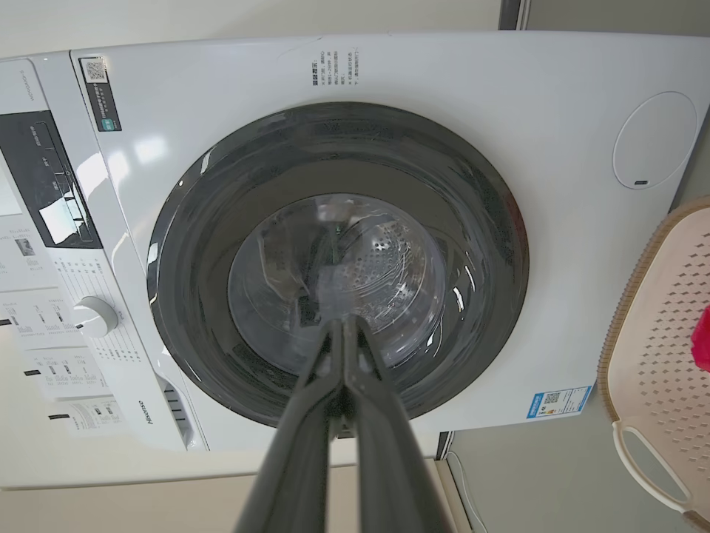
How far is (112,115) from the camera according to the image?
0.40 m

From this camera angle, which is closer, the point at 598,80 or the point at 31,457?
the point at 598,80

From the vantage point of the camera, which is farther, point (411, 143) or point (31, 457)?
point (31, 457)

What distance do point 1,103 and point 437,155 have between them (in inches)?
19.14

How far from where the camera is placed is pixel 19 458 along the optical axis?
1162mm

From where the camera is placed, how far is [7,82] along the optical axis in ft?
1.25

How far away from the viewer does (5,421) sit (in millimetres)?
1089

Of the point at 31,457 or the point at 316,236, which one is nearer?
the point at 316,236

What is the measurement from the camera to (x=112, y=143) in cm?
40.7

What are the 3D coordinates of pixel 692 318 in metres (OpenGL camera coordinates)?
(0.390, -0.060, -0.420)

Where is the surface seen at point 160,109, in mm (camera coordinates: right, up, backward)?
(-209, 168, -396)

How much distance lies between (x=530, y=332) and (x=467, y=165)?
0.918 feet

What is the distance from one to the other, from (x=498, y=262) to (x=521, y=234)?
0.04m

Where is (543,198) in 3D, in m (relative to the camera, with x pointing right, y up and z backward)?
(0.232, 0.083, -0.463)

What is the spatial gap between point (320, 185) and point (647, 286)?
0.38 meters

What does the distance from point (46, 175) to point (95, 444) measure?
1171mm

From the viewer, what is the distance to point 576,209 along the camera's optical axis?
0.47 m

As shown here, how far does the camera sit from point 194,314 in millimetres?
475

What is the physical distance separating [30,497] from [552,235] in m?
1.87

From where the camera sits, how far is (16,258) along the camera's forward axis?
840mm

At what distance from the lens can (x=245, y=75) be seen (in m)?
0.39
